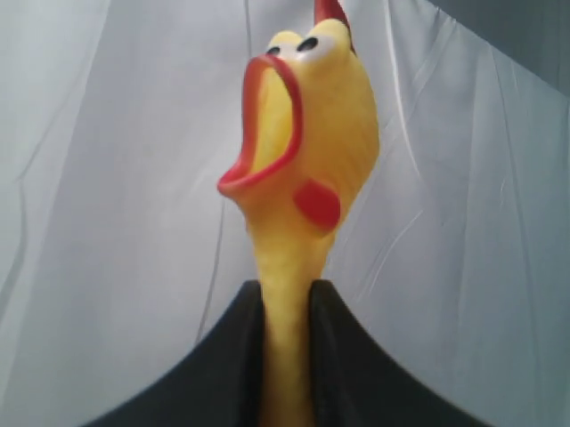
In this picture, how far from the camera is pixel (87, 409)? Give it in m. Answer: Roughly 0.379 m.
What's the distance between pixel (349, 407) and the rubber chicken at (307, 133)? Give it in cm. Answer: Roughly 6.8 cm.
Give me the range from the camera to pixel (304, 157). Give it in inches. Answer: Roughly 4.4 in.
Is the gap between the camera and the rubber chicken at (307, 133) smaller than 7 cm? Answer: Nope.
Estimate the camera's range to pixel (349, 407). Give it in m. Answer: Roughly 0.063 m.
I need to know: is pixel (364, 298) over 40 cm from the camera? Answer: Yep.
